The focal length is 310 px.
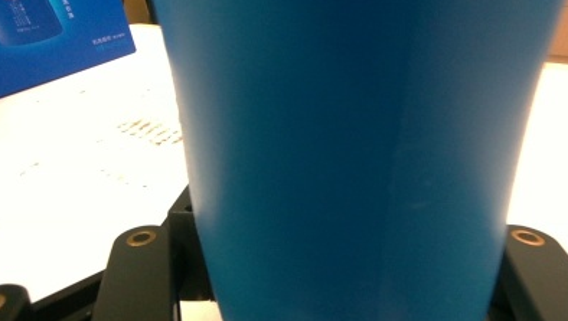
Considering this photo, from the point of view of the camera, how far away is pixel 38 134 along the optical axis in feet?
0.87

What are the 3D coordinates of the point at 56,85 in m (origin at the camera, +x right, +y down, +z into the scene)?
(-0.266, -0.088, 0.365)

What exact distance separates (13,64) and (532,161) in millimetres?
489

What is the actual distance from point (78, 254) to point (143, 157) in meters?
0.09

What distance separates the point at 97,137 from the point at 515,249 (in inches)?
10.93

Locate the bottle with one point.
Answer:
(356, 147)

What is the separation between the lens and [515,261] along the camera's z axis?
64 millimetres

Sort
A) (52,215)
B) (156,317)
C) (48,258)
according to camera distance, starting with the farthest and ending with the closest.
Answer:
(52,215) > (48,258) > (156,317)

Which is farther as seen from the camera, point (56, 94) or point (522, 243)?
point (56, 94)

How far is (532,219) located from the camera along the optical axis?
0.16 meters

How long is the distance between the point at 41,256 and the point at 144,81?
24.7 cm

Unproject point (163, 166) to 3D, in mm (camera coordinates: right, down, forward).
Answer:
(-82, 4, 214)

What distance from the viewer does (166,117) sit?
0.28 meters

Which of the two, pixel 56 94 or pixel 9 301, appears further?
pixel 56 94

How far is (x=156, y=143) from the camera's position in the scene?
0.24 metres

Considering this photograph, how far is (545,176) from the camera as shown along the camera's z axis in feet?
0.60

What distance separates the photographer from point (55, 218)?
0.18 meters

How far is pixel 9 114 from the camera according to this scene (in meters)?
0.31
